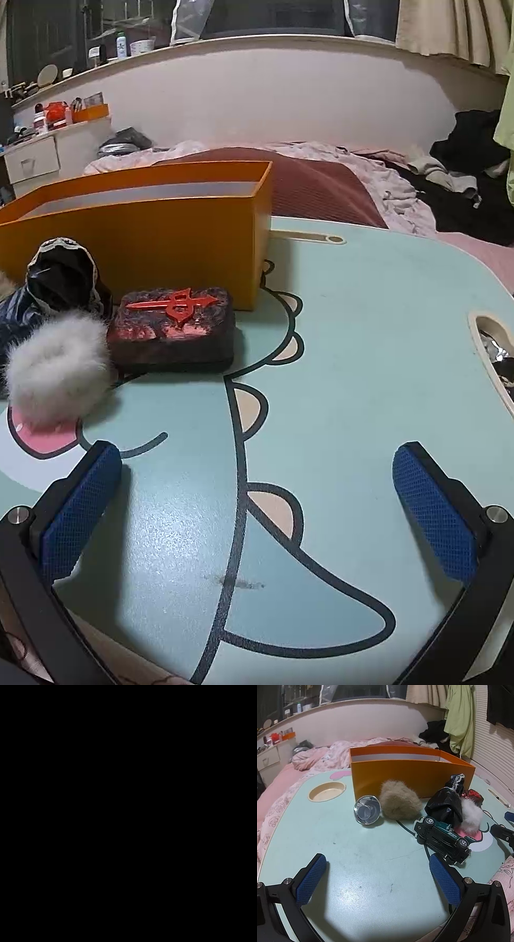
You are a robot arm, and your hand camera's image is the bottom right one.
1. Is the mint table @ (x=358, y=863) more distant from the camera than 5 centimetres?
Yes
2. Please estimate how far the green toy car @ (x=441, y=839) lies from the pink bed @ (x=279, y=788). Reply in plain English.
The 3D distance between the green toy car @ (x=441, y=839) and the pink bed @ (x=279, y=788) comes to 88.5 centimetres.
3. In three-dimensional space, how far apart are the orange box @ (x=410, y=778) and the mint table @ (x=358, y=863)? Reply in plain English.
Straight-line distance, the orange box @ (x=410, y=778) to the mint table @ (x=358, y=863): 12.9 centimetres.
